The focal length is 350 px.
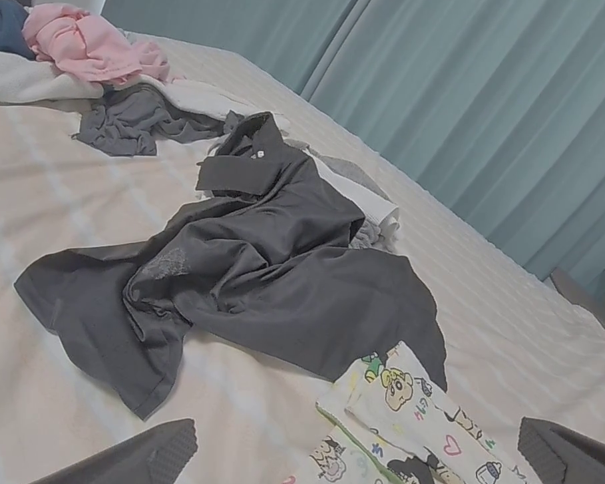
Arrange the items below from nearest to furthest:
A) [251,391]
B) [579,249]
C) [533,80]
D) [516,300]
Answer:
[251,391] → [516,300] → [533,80] → [579,249]

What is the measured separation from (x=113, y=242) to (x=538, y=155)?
1.43m

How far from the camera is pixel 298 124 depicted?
0.92 m

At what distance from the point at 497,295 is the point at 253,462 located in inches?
27.19

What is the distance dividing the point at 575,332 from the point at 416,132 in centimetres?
96.8

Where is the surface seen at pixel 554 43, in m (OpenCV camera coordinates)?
(0.927, -0.775, 0.985)

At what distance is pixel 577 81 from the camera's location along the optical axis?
3.247 ft

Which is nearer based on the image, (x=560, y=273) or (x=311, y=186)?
(x=311, y=186)

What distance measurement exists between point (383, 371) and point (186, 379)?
0.558 ft

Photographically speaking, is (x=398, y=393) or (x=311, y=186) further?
(x=311, y=186)

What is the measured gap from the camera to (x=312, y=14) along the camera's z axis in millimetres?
1355

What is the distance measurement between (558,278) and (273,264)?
1.51 m

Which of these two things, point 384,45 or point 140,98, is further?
point 384,45

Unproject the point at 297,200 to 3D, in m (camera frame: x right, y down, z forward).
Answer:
(-0.006, -0.042, 0.349)

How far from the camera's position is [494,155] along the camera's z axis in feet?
4.02

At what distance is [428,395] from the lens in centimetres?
31.0

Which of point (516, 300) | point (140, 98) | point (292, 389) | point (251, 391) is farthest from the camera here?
point (516, 300)

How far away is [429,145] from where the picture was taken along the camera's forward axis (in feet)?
4.36

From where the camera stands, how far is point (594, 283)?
124.2 cm

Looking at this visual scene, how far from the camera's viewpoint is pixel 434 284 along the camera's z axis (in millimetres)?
573

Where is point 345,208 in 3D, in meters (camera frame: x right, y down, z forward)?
(0.049, -0.038, 0.392)

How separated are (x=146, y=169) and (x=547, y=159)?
1.38 metres

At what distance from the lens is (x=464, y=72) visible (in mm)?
1177
